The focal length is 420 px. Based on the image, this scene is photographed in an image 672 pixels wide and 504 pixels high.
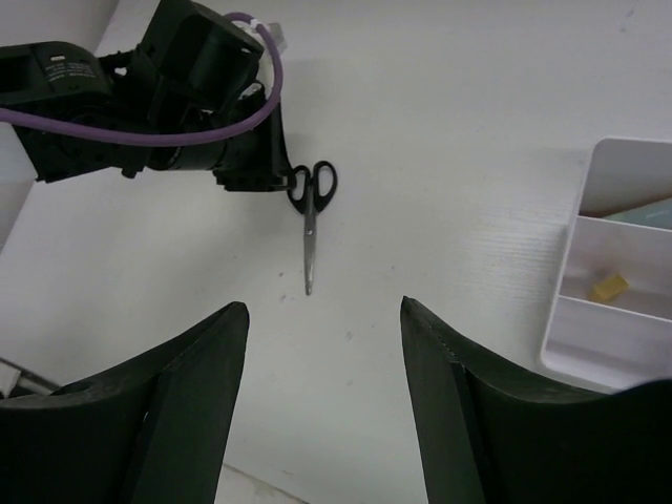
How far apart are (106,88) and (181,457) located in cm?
25.0

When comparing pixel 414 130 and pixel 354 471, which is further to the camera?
pixel 414 130

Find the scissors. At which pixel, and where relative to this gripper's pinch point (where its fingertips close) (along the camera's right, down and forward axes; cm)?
(310, 236), offset (-2.6, -4.0, 32.2)

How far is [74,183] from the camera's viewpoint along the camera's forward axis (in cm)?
65.9

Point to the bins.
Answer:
[572,264]

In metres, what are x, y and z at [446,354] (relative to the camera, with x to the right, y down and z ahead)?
(0.024, 0.022, 0.093)

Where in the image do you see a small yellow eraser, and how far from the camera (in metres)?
[609,287], 0.327 metres

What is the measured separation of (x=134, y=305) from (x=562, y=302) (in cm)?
48.9

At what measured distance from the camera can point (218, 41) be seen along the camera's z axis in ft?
0.91

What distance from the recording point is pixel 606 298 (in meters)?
0.33

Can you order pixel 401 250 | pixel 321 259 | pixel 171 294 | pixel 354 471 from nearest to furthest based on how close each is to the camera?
1. pixel 354 471
2. pixel 401 250
3. pixel 321 259
4. pixel 171 294

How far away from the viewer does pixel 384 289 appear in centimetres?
42.3

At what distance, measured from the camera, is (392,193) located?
1.485 ft

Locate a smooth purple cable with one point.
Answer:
[159,139]

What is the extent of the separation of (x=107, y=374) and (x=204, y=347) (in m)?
0.02

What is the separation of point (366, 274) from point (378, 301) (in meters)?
0.03

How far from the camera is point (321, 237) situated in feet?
1.53

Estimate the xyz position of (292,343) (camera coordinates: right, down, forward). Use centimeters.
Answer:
(-4.9, 9.4, 44.2)

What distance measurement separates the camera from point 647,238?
263 mm

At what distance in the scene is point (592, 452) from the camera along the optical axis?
4.3cm

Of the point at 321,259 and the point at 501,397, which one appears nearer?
the point at 501,397
